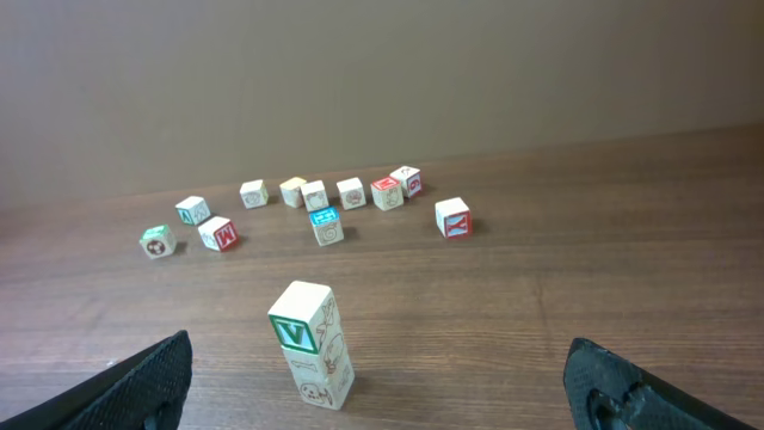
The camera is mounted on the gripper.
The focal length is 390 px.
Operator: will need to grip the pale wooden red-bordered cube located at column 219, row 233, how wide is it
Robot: 4.1 centimetres.
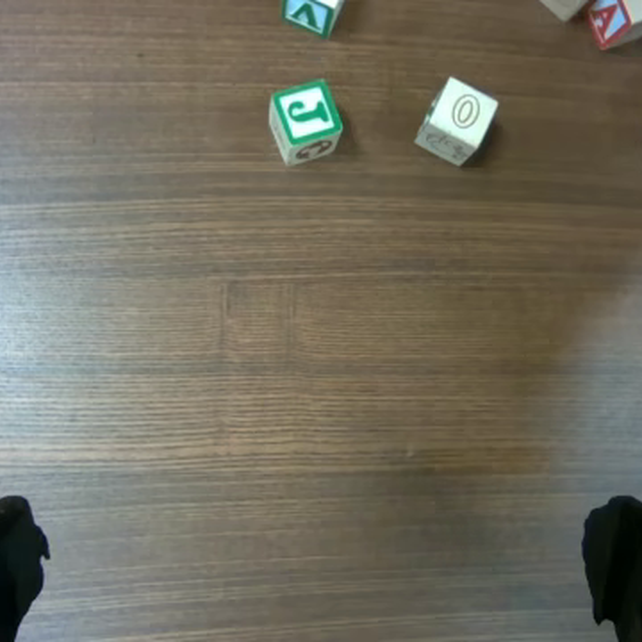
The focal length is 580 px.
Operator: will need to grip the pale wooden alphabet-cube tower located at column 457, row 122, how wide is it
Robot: 3.3 centimetres.
